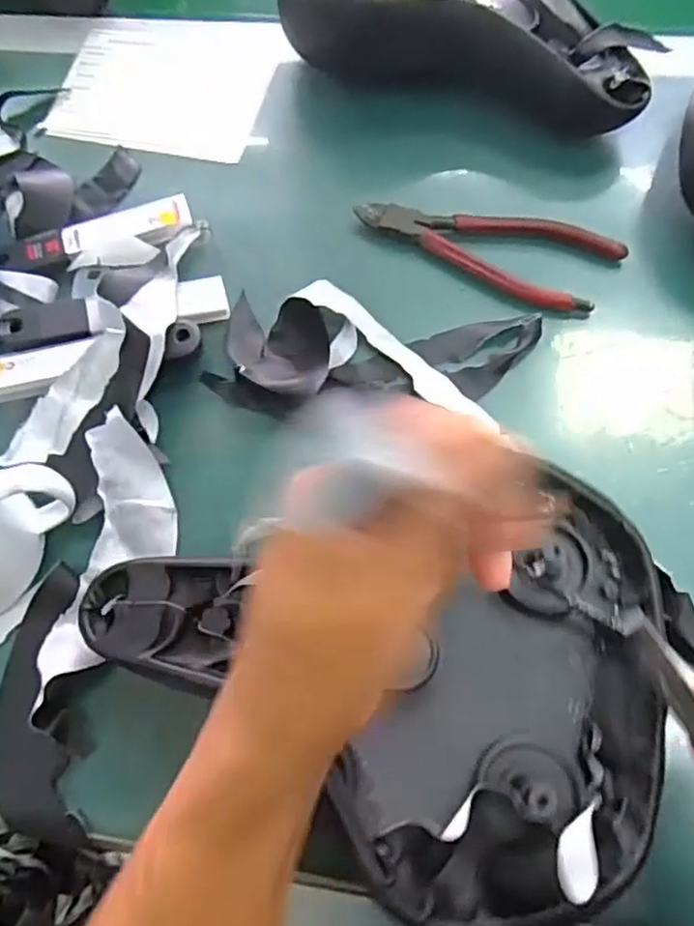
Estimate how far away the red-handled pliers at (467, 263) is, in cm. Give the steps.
Edges: (354, 207), (627, 256)
Actual size parallel to the image plane ~ 16.5 cm
Size in pixels = sqrt((627 - 354)**2 + (256 - 207)**2) = 277 px
Focal length ~ 660 px
Depth = focal length * actual size / size in pixels = 660 * 16.5 / 277 = 39.3 cm
